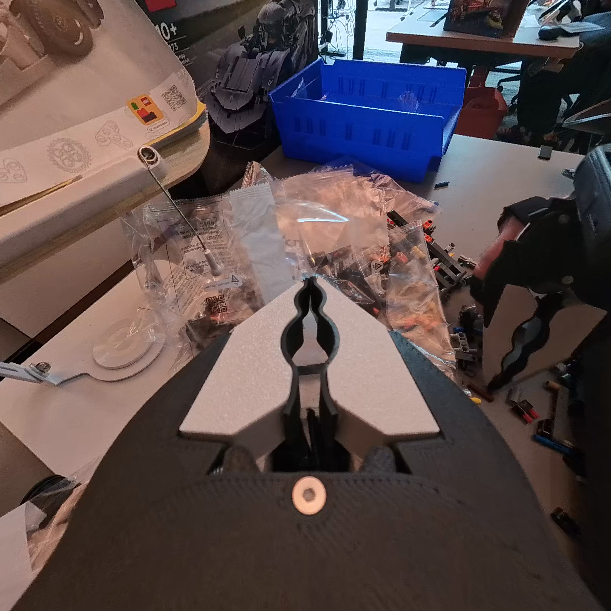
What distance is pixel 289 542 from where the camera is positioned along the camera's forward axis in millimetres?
43

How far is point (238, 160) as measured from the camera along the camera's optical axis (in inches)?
18.81

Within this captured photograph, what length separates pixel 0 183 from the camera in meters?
0.147

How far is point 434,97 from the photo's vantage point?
0.506 m

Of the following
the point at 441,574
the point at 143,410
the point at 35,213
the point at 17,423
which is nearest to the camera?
the point at 441,574

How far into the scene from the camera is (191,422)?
66 mm

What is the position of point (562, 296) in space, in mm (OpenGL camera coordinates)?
(197, 7, -201)

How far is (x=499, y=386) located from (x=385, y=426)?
0.775ft

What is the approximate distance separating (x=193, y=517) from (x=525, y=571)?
5.3 cm

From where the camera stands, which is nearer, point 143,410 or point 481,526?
point 481,526

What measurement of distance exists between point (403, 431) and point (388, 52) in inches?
177.76

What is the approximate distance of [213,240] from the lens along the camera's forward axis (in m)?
0.324

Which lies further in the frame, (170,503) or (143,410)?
(143,410)

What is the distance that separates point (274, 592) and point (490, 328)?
244mm

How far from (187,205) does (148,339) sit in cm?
17.5

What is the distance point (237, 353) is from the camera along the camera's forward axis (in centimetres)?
8.6

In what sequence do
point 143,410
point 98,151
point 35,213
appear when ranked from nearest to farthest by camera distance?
point 143,410, point 35,213, point 98,151

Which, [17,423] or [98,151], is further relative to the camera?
[17,423]

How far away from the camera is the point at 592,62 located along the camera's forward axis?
1186mm

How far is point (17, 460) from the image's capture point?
0.242 meters

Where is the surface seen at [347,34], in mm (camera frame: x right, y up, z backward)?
(510, 3192, -3208)

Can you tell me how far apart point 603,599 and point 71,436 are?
0.407 meters

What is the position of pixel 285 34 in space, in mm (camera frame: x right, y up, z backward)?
(-31, 455, -460)
